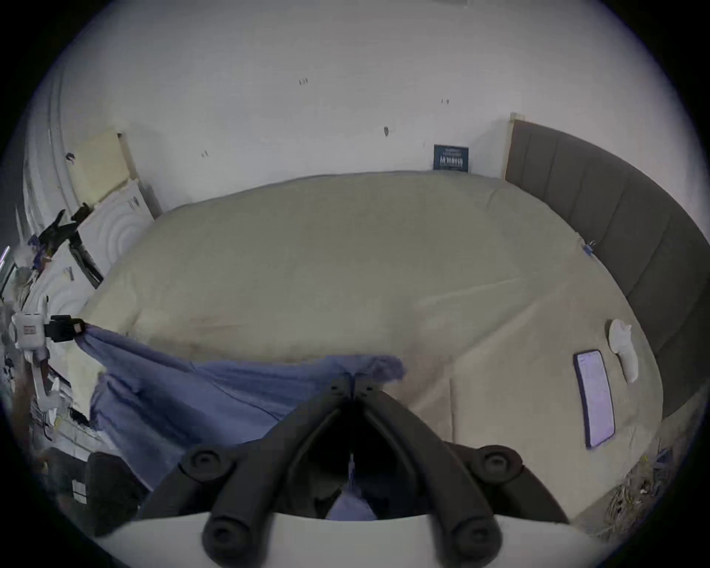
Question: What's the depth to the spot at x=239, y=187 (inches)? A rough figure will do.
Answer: Approx. 38 in

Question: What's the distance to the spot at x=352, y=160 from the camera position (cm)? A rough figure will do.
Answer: Approx. 87 cm

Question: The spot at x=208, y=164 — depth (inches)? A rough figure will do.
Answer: Approx. 34 in

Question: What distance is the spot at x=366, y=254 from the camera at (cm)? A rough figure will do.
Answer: Approx. 41 cm

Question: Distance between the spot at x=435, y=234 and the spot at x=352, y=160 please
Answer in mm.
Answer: Approx. 662 mm

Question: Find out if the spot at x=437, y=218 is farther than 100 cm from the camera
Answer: No

